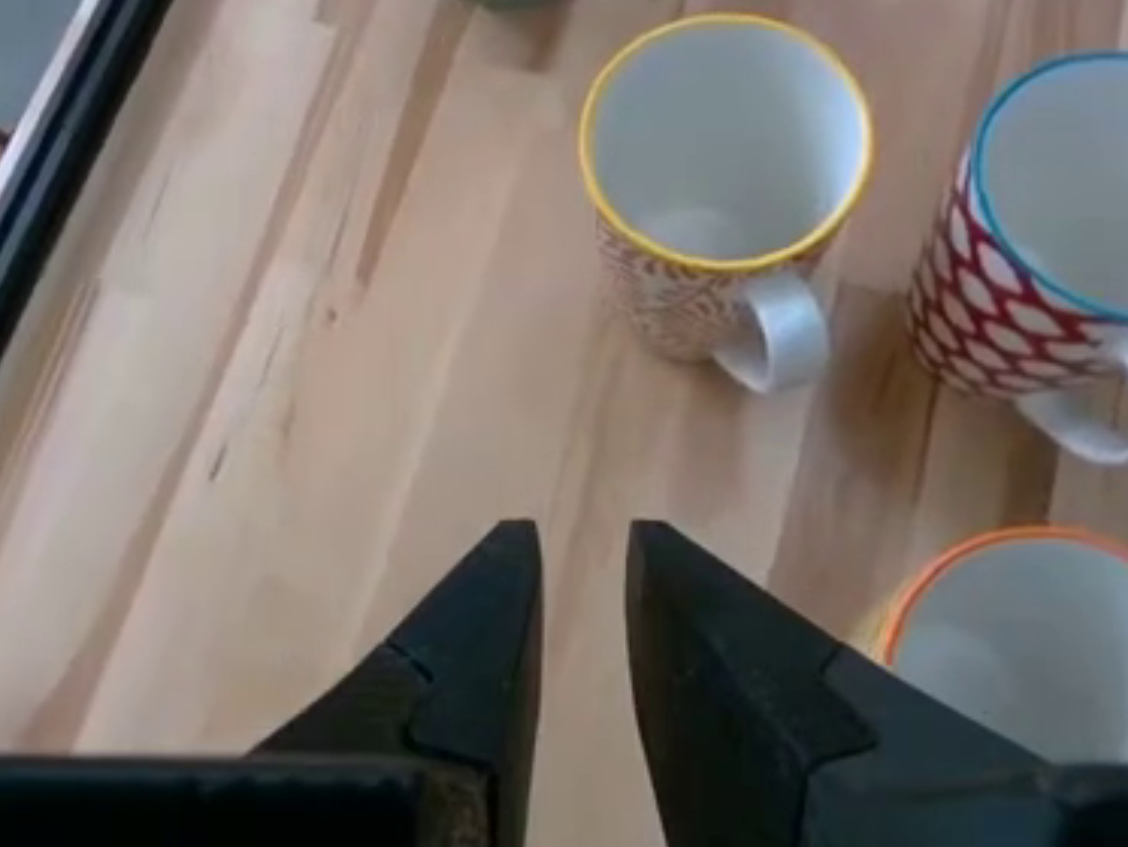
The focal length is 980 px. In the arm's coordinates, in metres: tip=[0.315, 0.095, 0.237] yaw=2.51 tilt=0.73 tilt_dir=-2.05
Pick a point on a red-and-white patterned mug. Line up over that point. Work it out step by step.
Red-and-white patterned mug: at (1114, 231)
Spot straight below the gripper: (632, 711)
Error right in the image ≈ 0.160 m
Error up in the image ≈ 0.140 m
Image right, in the arm's axes = (cos(yaw), sin(yaw)) = (cos(2.51), sin(2.51)) = (-0.807, 0.590)
Image up, in the arm's axes = (-sin(yaw), cos(yaw)) = (-0.590, -0.807)
Move = error right * image right + error up * image up = 0.160 * (-0.807, 0.590) + 0.140 * (-0.590, -0.807) = (-0.212, -0.019) m
Target = tip + move = (0.315, 0.095) + (-0.212, -0.019) = (0.103, 0.076) m
Distance to move = sqrt((-0.212)^2 + (-0.019)^2) = 0.213 m
Lined up before moving (within 0.02 m)? 0.213 >= 0.02, so no
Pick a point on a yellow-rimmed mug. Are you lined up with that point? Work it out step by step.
Yellow-rimmed mug: at (724, 119)
Spot straight below the gripper: (632, 711)
Error right in the image ≈ 0.041 m
Error up in the image ≈ 0.186 m
Image right, in the arm's axes = (cos(yaw), sin(yaw)) = (cos(2.51), sin(2.51)) = (-0.807, 0.590)
Image up, in the arm's axes = (-sin(yaw), cos(yaw)) = (-0.590, -0.807)
Move = error right * image right + error up * image up = 0.041 * (-0.807, 0.590) + 0.186 * (-0.590, -0.807) = (-0.143, -0.126) m
Target = tip + move = (0.315, 0.095) + (-0.143, -0.126) = (0.172, -0.031) m
Distance to move = sqrt((-0.143)^2 + (-0.126)^2) = 0.191 m
Lined up (within 0.02 m)? 0.191 >= 0.02, so no
